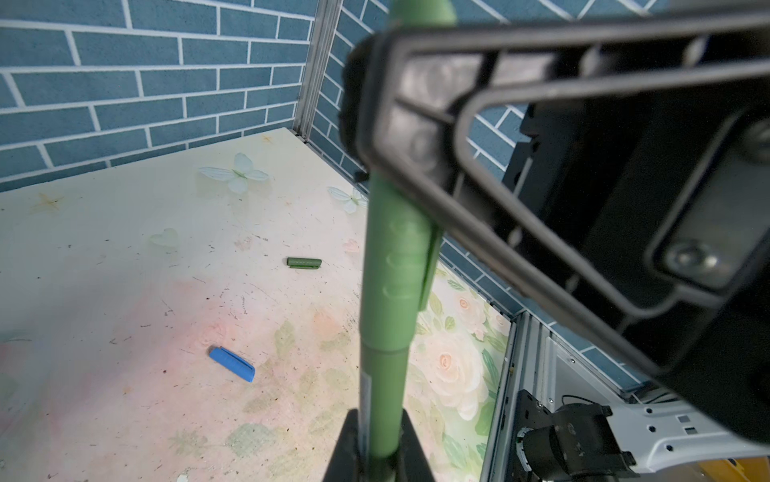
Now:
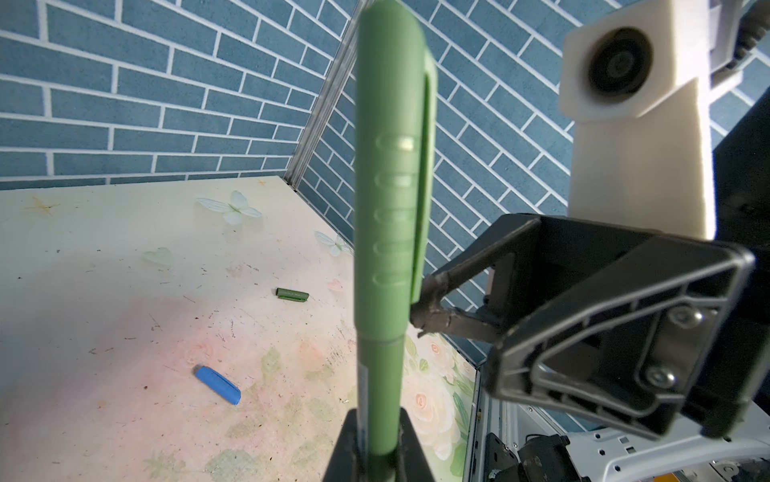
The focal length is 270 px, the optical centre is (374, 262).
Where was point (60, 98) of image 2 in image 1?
[25, 83]
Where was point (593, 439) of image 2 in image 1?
[642, 414]
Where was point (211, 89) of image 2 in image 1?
[184, 37]
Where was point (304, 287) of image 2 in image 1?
[317, 252]
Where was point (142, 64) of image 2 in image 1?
[96, 22]
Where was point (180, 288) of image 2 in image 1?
[189, 270]
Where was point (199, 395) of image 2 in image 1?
[216, 374]
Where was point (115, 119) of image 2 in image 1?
[91, 96]
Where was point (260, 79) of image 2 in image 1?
[238, 12]
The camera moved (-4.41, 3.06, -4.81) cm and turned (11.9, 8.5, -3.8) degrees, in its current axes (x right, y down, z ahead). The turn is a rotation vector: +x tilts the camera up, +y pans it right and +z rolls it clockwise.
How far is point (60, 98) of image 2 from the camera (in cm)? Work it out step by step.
Match in image 1: (25, 83)
Lens distortion: small, but non-square pixels can throw off triangulation
Estimated depth ≈ 32.5 cm
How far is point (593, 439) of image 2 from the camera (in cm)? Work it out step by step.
Match in image 1: (642, 414)
Lens distortion: small, but non-square pixels can throw off triangulation
Estimated depth ≈ 36.1 cm
